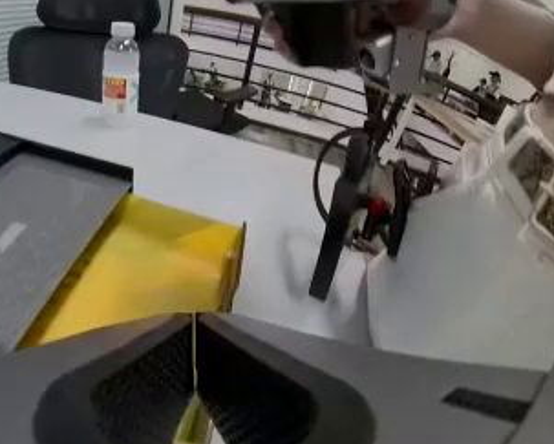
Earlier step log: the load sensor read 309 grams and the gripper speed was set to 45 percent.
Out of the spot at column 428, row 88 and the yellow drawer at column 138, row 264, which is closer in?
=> The spot at column 428, row 88.
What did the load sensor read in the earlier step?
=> 309 grams
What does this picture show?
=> It shows a dark gripper in front of a white table that holds a yellow object and a plastic bottle, with another mechanical device on the right.
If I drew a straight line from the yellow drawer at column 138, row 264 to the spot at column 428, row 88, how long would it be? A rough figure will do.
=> 300 mm.
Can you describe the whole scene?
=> A gripper's dark jaws fill the bottom of the view, facing a white table with a yellow, box-like object beside a grey panel. A clear bottle stands near the back edge of the table with a black office chair behind it. On the right there is a black mechanical device with cables, and railings are visible in the background.
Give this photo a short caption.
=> Gripper at a white desk
